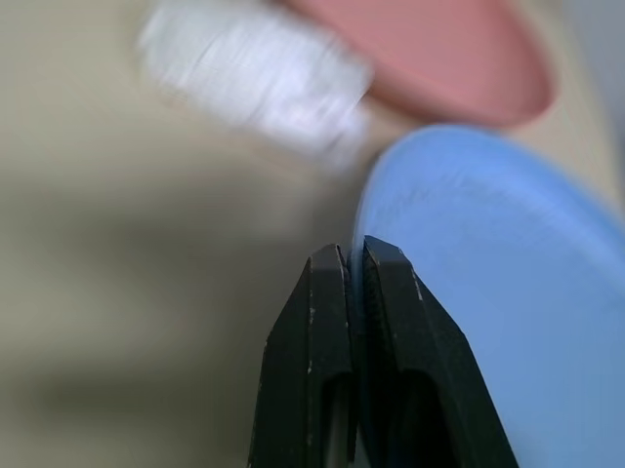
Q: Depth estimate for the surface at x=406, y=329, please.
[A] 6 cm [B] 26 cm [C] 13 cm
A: [A] 6 cm
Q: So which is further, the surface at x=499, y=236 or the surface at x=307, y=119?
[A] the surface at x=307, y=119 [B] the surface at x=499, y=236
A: [B] the surface at x=499, y=236
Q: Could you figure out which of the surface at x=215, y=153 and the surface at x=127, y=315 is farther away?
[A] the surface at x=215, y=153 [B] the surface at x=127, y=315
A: [A] the surface at x=215, y=153
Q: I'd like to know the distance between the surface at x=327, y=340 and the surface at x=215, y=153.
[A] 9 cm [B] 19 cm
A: [A] 9 cm
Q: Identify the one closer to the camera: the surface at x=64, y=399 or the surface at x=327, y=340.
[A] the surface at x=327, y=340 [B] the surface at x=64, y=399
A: [A] the surface at x=327, y=340
